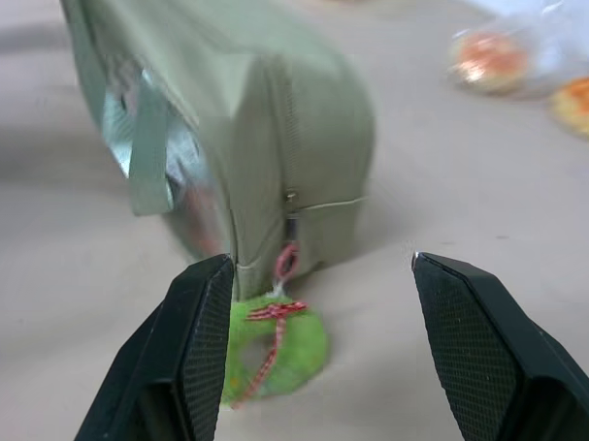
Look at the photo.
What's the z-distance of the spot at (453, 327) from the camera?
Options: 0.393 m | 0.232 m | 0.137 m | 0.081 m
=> 0.081 m
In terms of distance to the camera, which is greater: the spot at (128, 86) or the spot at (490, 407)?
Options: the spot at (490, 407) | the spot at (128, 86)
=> the spot at (128, 86)
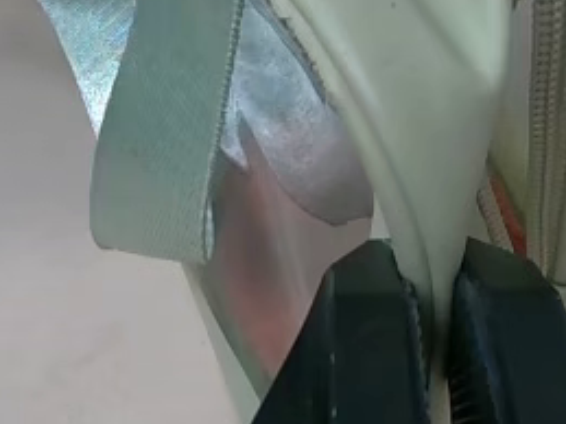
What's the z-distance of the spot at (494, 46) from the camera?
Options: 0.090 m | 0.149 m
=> 0.090 m
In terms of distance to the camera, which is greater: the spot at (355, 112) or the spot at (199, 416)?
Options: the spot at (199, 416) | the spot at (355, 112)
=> the spot at (199, 416)
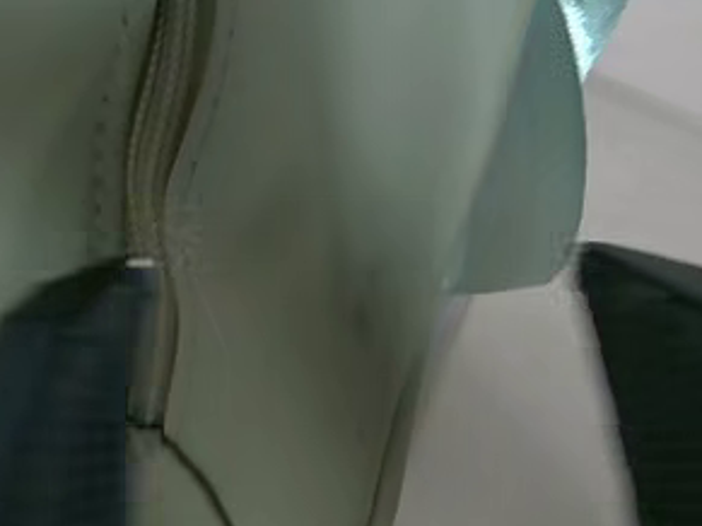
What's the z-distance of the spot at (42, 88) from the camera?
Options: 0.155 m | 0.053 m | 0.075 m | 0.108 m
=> 0.108 m
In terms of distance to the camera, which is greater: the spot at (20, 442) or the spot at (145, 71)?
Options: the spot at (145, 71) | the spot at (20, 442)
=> the spot at (145, 71)
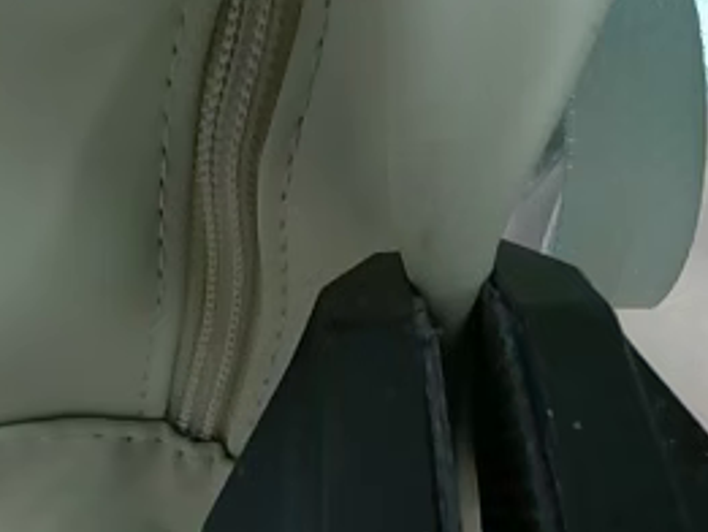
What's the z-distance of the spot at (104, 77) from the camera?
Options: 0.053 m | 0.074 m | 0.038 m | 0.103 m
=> 0.103 m
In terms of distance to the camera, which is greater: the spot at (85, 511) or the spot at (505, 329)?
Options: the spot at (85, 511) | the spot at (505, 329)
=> the spot at (85, 511)
